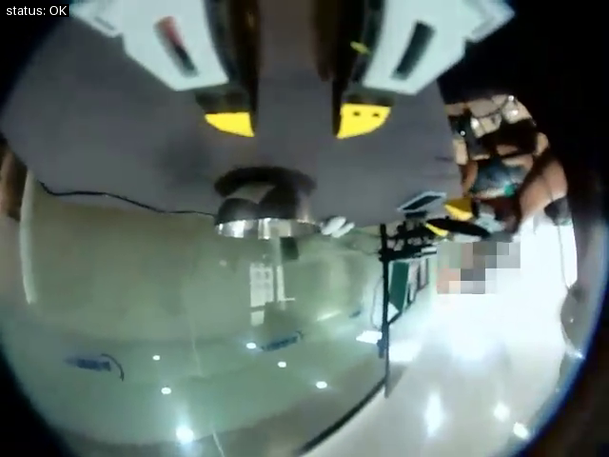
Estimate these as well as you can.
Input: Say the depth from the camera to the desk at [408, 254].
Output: 840mm
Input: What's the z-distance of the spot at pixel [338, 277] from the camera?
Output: 1146mm
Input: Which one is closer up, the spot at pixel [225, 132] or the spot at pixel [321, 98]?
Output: the spot at pixel [321, 98]
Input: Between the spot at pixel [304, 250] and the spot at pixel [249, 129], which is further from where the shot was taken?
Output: the spot at pixel [304, 250]
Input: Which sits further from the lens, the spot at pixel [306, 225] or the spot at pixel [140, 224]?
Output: the spot at pixel [140, 224]
